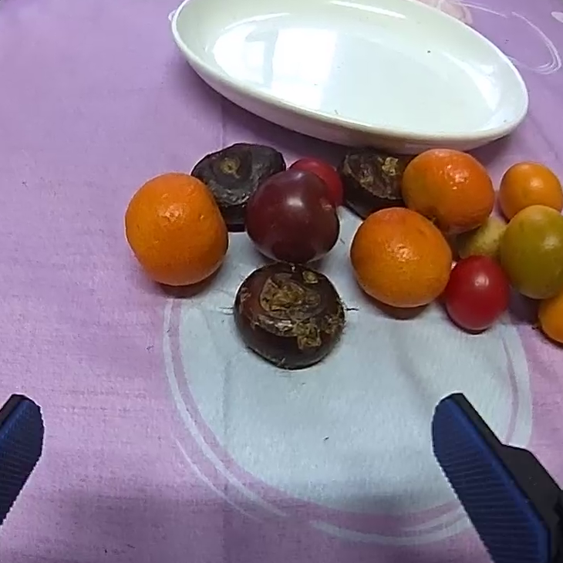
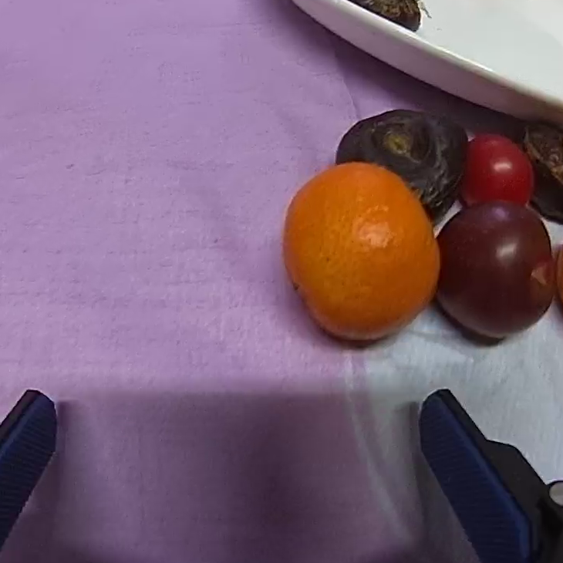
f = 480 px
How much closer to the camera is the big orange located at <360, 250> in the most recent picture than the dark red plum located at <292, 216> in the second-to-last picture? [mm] 79 millimetres.
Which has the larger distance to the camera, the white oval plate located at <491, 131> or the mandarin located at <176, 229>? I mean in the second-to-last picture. The white oval plate.
